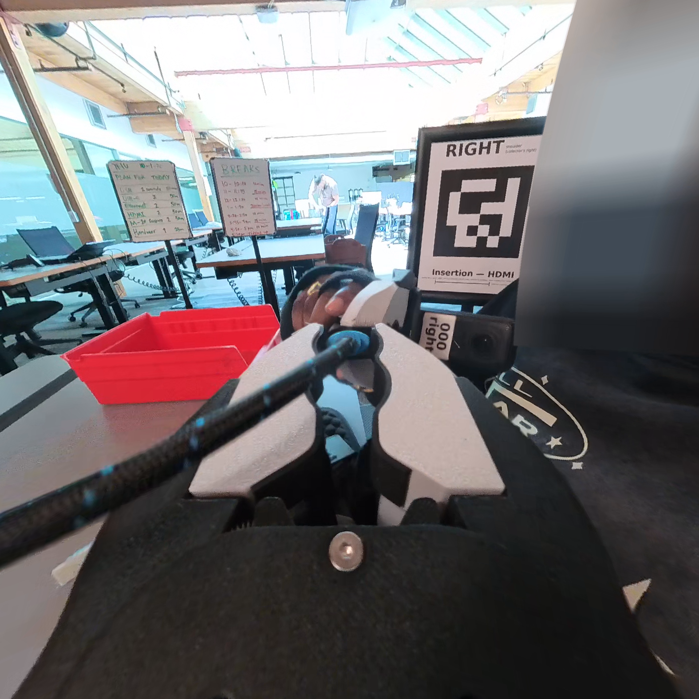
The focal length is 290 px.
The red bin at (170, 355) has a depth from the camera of 45.4 centimeters.
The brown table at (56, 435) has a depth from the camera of 44.6 centimeters.
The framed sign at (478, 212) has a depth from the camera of 53.1 centimeters.
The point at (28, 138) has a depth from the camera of 427.7 centimeters.
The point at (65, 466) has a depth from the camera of 38.6 centimeters.
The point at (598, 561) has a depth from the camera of 5.1 centimeters.
